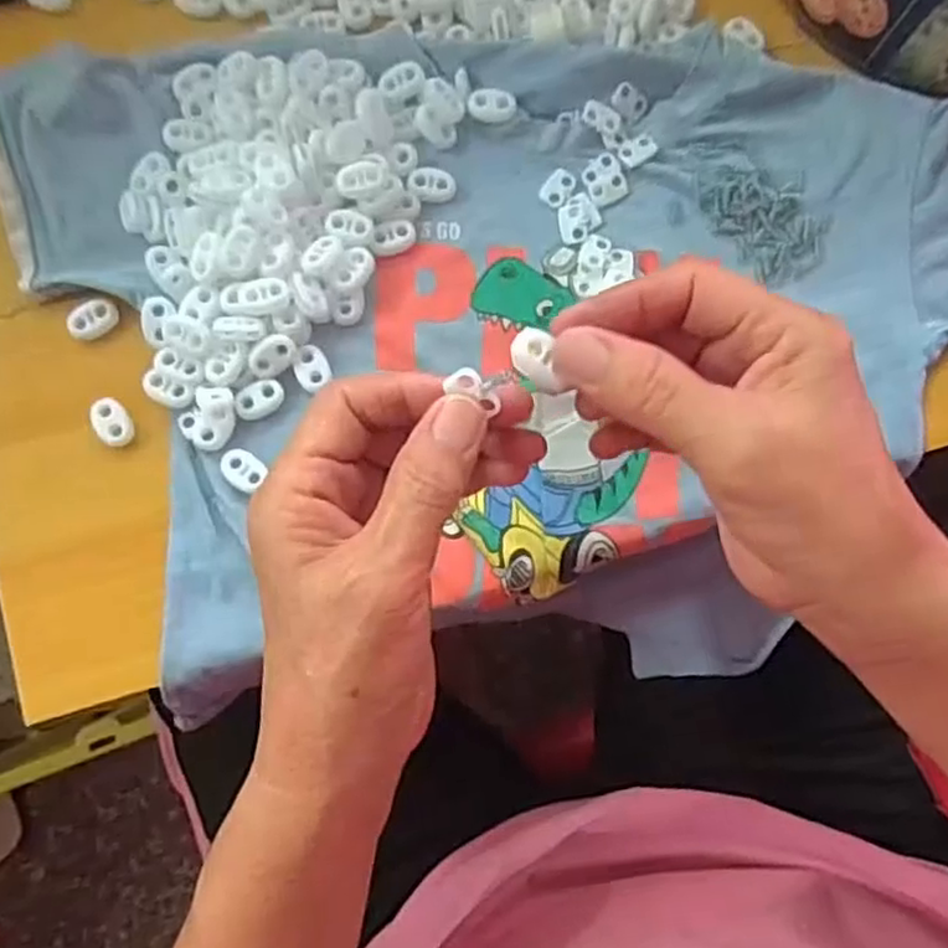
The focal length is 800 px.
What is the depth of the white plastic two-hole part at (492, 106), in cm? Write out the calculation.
Edge pixels: (467, 105), (517, 105)
Real size ≈ 2.4 cm
Size in the image = 517 − 467 = 50 px
Depth = focal length × real size / size in the image = 800 × 2.4 / 50 = 38.4 cm
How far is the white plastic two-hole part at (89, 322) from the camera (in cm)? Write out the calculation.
Edge pixels: (66, 319), (120, 319)
Real size ≈ 2.4 cm
Size in the image = 120 − 66 = 54 px
Depth = focal length × real size / size in the image = 800 × 2.4 / 54 = 35.6 cm
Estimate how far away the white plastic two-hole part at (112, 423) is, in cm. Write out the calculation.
Edge pixels: (112, 397), (113, 448)
Real size ≈ 2.2 cm
Size in the image = √((113 − 112)² + (448 − 397)²) = 51 px
Depth = focal length × real size / size in the image = 800 × 2.2 / 51 = 34.5 cm
